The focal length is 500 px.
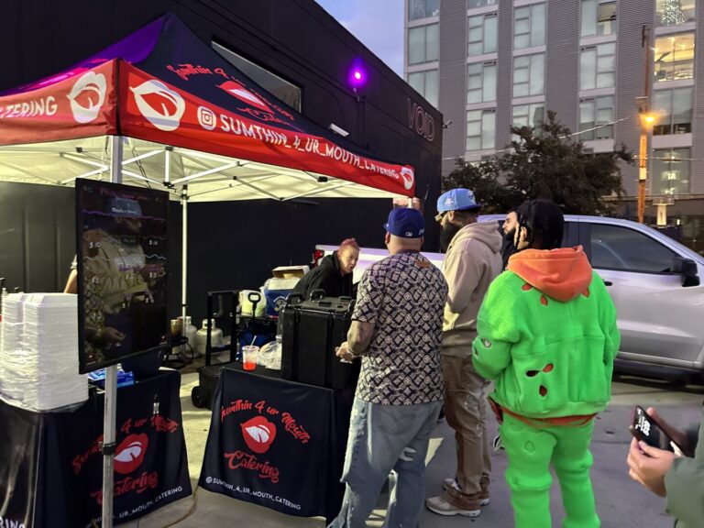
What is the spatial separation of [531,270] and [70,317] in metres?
2.23

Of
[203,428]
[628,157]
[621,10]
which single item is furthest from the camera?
[621,10]

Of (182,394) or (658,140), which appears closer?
(182,394)

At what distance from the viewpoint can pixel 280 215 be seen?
9102mm

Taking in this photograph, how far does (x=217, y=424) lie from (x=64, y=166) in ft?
10.1

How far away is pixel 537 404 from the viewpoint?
207cm

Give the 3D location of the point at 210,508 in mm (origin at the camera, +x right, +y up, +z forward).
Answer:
(-892, -1539, 3119)

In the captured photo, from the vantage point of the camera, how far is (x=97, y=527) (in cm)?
265

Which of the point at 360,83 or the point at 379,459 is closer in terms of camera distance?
the point at 379,459

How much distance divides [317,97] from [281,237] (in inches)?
110

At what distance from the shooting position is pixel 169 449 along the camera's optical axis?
3.08 meters

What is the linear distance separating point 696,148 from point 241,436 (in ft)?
104

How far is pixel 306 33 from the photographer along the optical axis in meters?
8.98

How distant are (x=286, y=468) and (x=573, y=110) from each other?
103 feet

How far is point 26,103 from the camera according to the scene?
271cm

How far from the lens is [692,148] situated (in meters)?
27.0

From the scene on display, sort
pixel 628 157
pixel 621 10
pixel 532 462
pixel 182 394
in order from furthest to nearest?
pixel 621 10, pixel 628 157, pixel 182 394, pixel 532 462

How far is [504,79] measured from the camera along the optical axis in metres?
31.1

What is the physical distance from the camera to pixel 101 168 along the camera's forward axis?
14.9 feet

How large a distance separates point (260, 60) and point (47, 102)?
18.6 ft

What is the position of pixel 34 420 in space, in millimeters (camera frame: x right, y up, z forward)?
(-1551, -763, 2418)

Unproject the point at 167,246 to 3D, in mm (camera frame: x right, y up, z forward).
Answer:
(-1013, 98, 2715)

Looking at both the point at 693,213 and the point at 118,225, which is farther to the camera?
the point at 693,213
